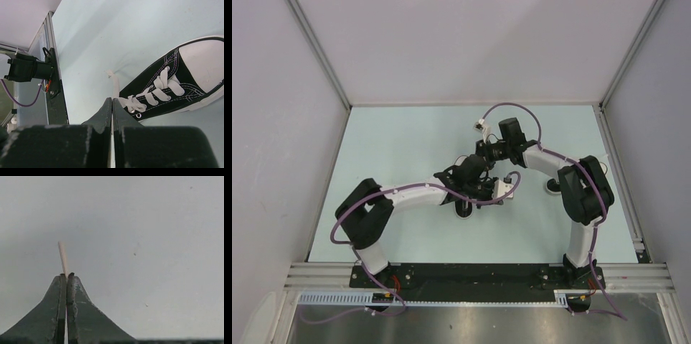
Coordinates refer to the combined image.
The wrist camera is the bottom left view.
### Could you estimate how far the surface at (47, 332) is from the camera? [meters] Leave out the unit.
0.08

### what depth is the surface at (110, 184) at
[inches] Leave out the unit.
9

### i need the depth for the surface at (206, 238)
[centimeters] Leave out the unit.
23

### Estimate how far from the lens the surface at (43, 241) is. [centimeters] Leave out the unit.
23

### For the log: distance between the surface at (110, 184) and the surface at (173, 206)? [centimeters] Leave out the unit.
5

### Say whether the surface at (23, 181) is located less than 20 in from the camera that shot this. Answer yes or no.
yes

